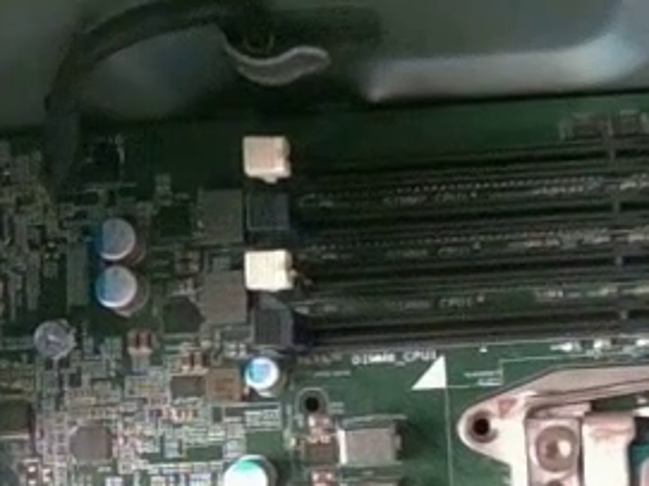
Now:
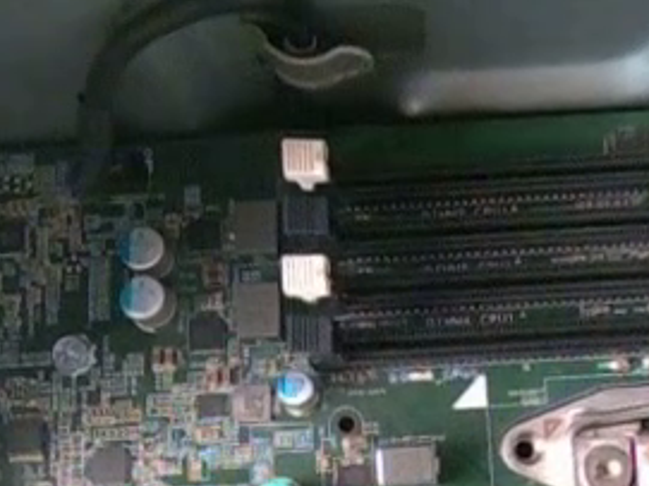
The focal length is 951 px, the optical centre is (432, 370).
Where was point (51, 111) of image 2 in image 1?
[22, 105]
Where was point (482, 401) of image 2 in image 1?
[441, 382]
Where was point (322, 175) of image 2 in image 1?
[283, 171]
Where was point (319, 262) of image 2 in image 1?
[281, 257]
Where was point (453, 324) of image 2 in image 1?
[414, 309]
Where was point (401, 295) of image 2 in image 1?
[363, 281]
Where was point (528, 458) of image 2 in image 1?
[483, 436]
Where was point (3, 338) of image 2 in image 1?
out of view
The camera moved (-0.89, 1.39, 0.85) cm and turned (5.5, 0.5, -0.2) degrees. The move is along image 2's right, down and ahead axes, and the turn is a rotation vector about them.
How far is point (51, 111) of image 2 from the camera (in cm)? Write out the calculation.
In image 1: (22, 105)
Lens distortion: small
Without the rotation = (22, 105) rotated by (-5.5, -0.5, 0.2) degrees = (22, 199)
Parallax in y = 199 - 111 = 88 px
Pixels from centre = 199 - 370 = -171 px
Depth = (focal length × move down - pixels from centre × move ahead) / parallax = (951 × 1.39 - (-171) × 0.85) / 88 = (1321.89 - (-145.35)) / 88 = 1467.24 / 88 = 16.7 cm
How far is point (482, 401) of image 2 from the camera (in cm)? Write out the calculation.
In image 1: (441, 382)
Lens distortion: small
Without the rotation = (441, 382) rotated by (-5.5, -0.5, 0.2) degrees = (433, 474)
Parallax in y = 474 - 401 = 73 px
Pixels from centre = 474 - 370 = 104 px
Depth = (focal length × move down - pixels from centre × move ahead) / parallax = (951 × 1.39 - 104 × 0.85) / 73 = (1321.89 - 88.4) / 73 = 1233.49 / 73 = 16.9 cm
